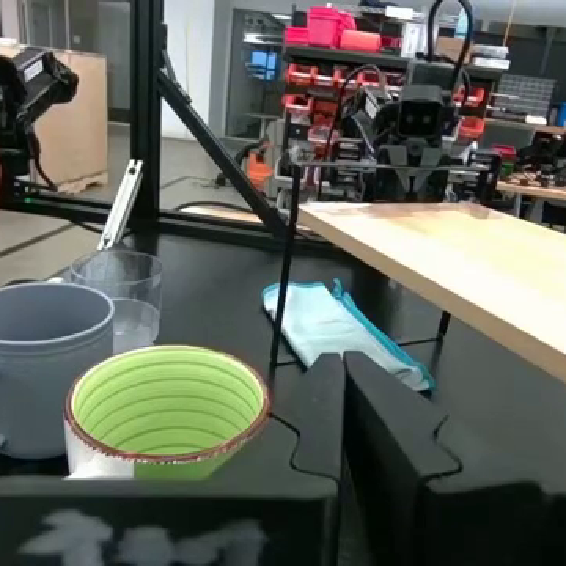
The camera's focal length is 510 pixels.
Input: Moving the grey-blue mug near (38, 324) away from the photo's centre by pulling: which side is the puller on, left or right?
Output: left
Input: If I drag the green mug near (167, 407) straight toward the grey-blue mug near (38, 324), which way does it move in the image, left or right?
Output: left
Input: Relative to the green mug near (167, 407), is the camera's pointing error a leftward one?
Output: no
